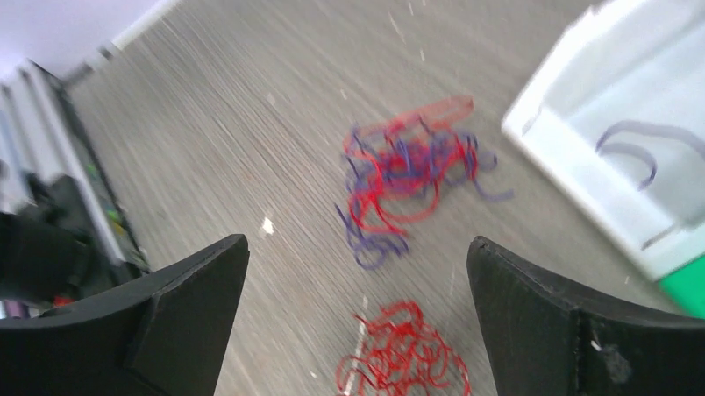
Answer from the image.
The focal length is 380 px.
### If I wanted my jaws lined up with the white bin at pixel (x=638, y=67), how far would I slide sideways, in meters? Tell me briefly.
0.19 m right or so.

### Find the depth of the white bin. Report lengths in meters. Tell me briefly.
Close to 0.26 m.

